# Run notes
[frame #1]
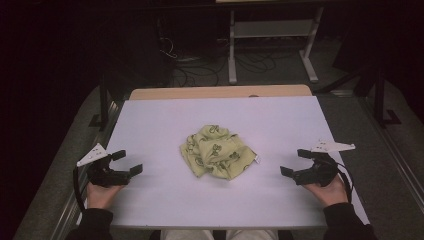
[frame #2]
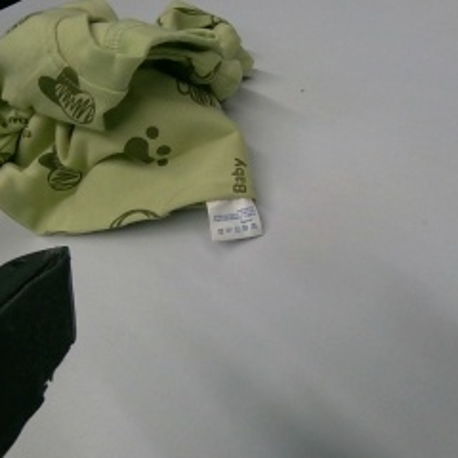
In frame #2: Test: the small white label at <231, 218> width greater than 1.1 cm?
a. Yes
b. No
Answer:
a. Yes
